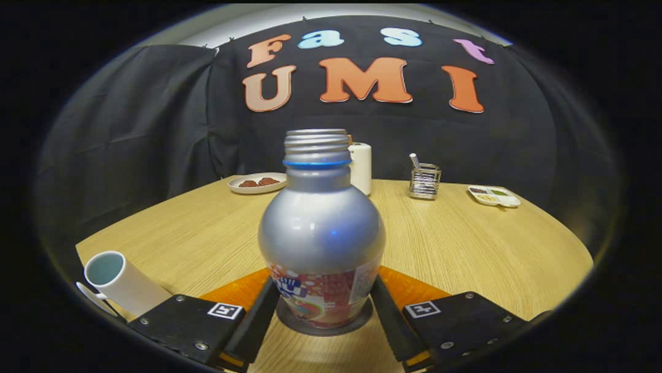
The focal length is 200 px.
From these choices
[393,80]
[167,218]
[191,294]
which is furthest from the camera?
[393,80]

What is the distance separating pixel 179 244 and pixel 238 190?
0.339 m

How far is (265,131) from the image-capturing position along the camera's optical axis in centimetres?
94.7

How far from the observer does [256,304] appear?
0.268 ft

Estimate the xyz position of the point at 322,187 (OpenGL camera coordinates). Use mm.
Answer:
(-4, -1, -94)

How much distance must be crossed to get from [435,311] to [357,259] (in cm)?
5.3

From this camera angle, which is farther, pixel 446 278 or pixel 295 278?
pixel 446 278

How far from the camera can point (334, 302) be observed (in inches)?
3.99

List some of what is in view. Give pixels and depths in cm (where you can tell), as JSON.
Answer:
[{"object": "small divided dish", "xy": [494, 195]}, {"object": "wooden table", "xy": [473, 246], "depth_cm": 29.1}, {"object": "dark round coaster", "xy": [322, 328]}, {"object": "white cup", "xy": [121, 282]}, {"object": "wire holder", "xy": [424, 181]}, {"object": "white roll", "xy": [361, 168], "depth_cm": 55.2}]

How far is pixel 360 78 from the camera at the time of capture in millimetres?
759

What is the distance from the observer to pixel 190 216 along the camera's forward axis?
1.301ft

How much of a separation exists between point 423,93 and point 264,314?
3.144ft

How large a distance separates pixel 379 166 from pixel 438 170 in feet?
1.165

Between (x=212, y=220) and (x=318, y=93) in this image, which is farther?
(x=318, y=93)

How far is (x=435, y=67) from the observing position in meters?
0.648

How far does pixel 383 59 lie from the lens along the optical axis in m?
0.698

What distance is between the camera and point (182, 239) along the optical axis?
0.292 metres

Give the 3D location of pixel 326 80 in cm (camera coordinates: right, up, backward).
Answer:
(-1.3, 56.8, -79.3)
